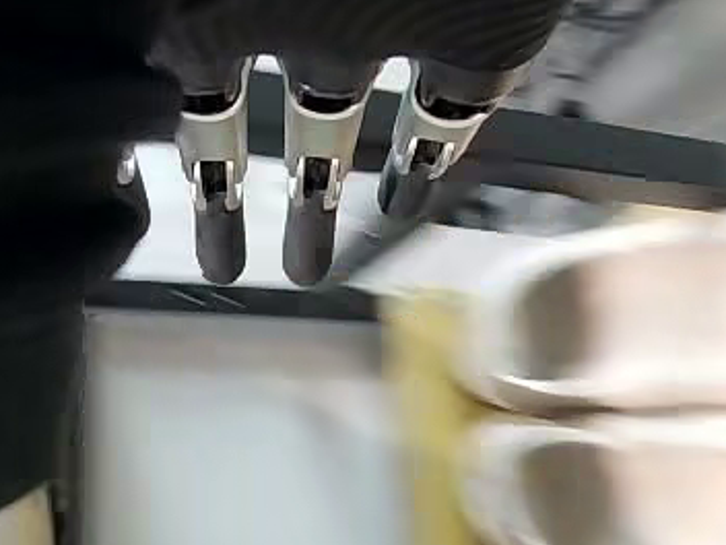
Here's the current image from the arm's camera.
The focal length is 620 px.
### Is it the spot at <496, 54> or the spot at <421, 172> that's closer to the camera?
spot at <496, 54>

### From the camera, how far is the spot at <93, 176> (cm)? Digits only.
5.2

### Who's closer to the camera, the spot at <9, 124> or the spot at <298, 248>?
spot at <9, 124>

### What's the camera's distance to the spot at <597, 21> (cm)? Digits only.
97.5

### Depth estimate for the spot at <654, 444>, please. (Unit: cm) Digits only.
32.6

